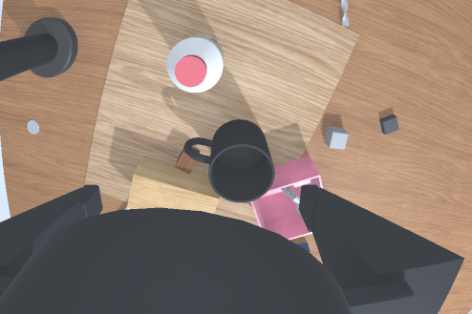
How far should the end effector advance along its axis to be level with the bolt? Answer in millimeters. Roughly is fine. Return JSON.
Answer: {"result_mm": 304}
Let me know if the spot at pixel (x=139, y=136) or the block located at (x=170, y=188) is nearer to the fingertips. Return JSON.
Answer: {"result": "block located at (x=170, y=188)"}
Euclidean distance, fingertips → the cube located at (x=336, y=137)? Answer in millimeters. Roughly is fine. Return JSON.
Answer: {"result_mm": 347}
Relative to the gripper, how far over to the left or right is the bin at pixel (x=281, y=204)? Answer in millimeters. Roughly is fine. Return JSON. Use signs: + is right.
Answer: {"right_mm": 110}
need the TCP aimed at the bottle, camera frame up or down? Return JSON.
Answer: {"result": "up"}
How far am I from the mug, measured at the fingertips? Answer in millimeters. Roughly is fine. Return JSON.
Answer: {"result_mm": 340}
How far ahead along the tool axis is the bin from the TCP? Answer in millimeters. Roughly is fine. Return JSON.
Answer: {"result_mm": 326}
